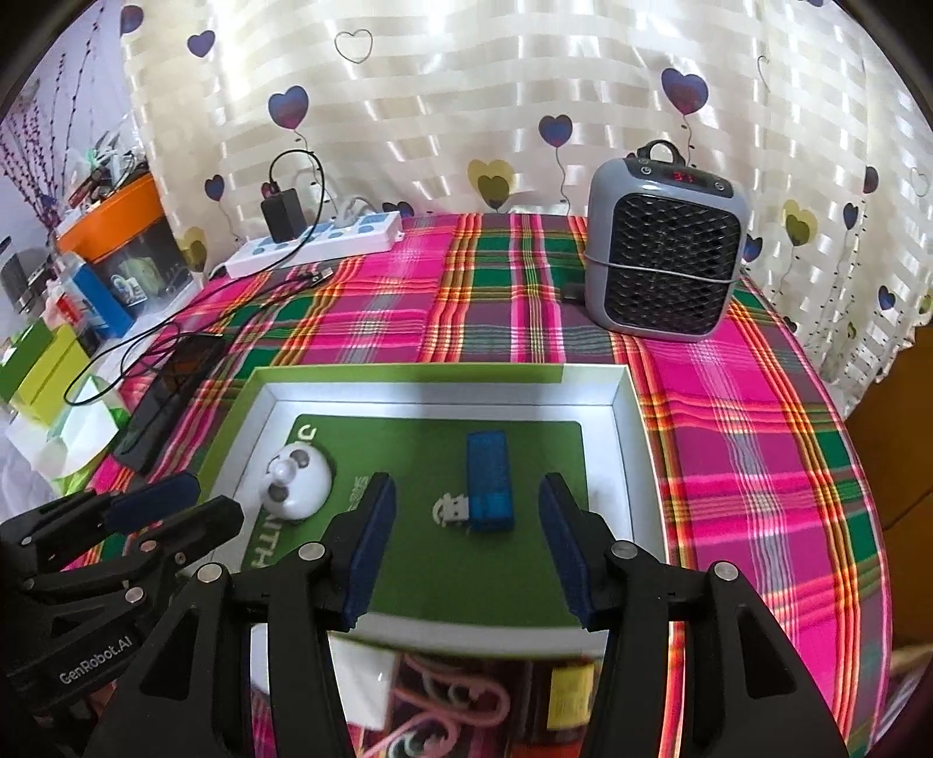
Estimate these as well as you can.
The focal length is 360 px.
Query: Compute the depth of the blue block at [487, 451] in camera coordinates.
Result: roughly 18.1 centimeters
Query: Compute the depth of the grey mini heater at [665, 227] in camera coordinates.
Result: roughly 18.3 centimeters
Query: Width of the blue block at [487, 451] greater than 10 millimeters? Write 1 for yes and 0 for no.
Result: 1
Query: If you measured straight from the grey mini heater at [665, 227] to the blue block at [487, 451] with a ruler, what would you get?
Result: roughly 17.6 centimeters
